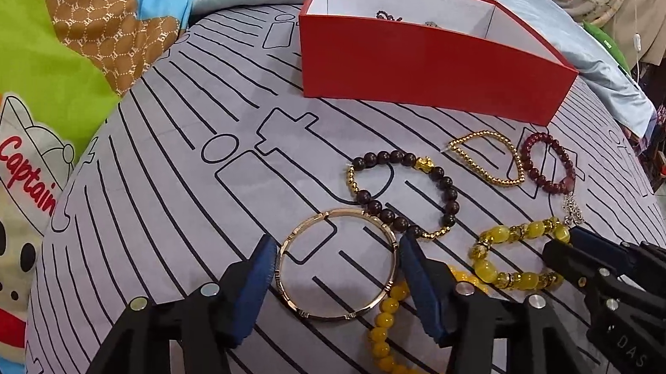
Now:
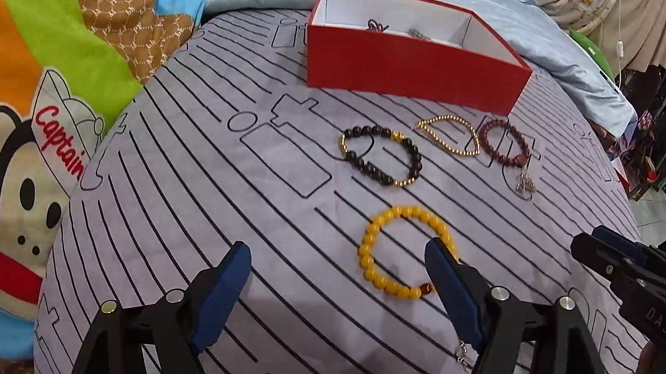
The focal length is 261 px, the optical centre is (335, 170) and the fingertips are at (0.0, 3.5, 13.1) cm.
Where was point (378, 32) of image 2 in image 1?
[390, 22]
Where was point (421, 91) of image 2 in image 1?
[447, 98]
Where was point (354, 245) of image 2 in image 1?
[366, 326]
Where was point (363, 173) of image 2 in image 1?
[381, 223]
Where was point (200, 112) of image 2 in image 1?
[171, 136]
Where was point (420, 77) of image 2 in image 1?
[448, 81]
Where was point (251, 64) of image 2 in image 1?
[237, 70]
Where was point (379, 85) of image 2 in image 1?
[395, 92]
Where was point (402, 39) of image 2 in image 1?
[420, 31]
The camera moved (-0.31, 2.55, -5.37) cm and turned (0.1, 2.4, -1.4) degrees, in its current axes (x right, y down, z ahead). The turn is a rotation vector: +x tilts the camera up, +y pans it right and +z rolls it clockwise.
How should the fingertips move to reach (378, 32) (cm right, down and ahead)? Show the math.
In image 1: (390, 22)
Lens distortion: too large to triangulate
Depth by eye ≈ 19.1 cm
Right of the camera ≈ 3.6 cm
Down from the camera ≈ -11.3 cm
From the fingertips = (right, down, depth) - fingertips = (3.6, -11.3, 19.1) - (0.0, 3.5, 13.1) = (3.6, -14.8, 6.0) cm
Is that point where the fingertips would close? no
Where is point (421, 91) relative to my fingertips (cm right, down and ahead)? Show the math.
In image 1: (447, 98)
Lens distortion: too large to triangulate
Depth by eye ≈ 23.7 cm
Right of the camera ≈ 8.4 cm
Down from the camera ≈ -7.7 cm
From the fingertips = (right, down, depth) - fingertips = (8.4, -7.7, 23.7) - (0.0, 3.5, 13.1) = (8.4, -11.2, 10.6) cm
Is that point where the fingertips would close? no
